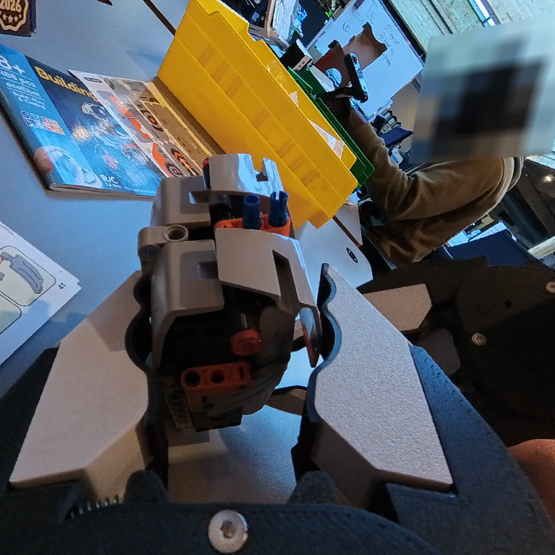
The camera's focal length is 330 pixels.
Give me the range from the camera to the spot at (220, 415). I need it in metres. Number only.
0.119
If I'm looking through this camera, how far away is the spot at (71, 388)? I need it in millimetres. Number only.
71
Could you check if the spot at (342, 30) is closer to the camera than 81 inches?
No.
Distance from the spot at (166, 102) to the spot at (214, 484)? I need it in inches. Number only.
15.8
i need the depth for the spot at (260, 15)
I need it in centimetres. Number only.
396.1
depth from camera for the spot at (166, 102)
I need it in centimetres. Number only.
39.4
